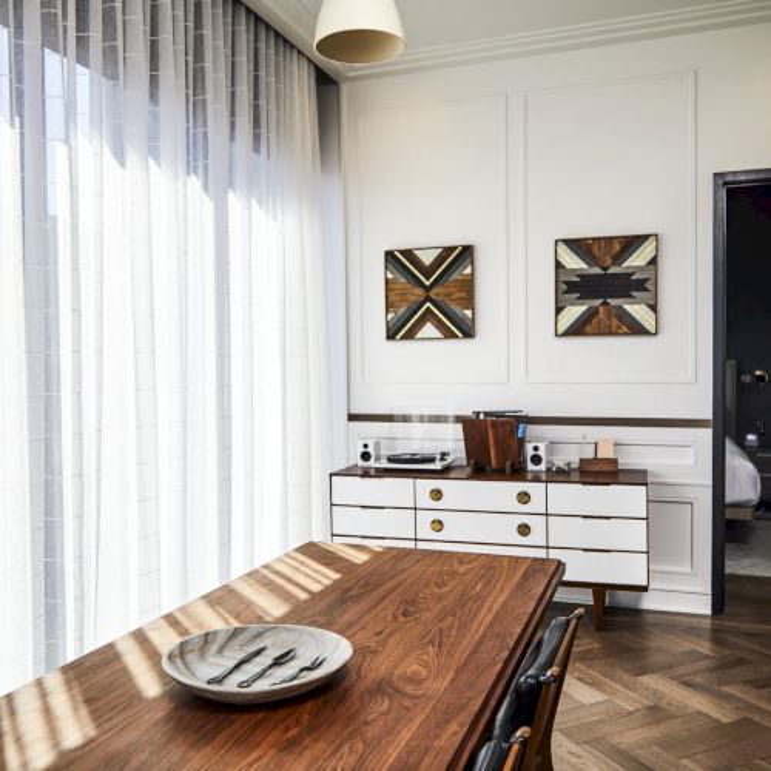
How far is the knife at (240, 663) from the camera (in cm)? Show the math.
Opposite edges: (209, 685), (266, 646)
Real span parallel to the image plane ≈ 11.0 cm
Apparent span = sqrt((266 - 209)^2 + (685 - 646)^2) = 69 px
Focal length ≈ 800 px
Distance from the camera = focal length * real span / apparent span = 800 * 11.0 / 69 = 127.5 cm
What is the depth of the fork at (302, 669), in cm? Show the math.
Opposite edges: (275, 685), (325, 656)
Real span parallel to the image plane ≈ 9.0 cm
Apparent span = sqrt((325 - 275)^2 + (685 - 656)^2) = 58 px
Distance from the camera = focal length * real span / apparent span = 800 * 9.0 / 58 = 124.1 cm
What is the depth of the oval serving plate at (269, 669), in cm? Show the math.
Opposite edges: (161, 665), (351, 657)
Real span parallel to the image plane ≈ 30.7 cm
Apparent span = sqrt((351 - 161)^2 + (665 - 657)^2) = 190 px
Distance from the camera = focal length * real span / apparent span = 800 * 30.7 / 190 = 129.3 cm
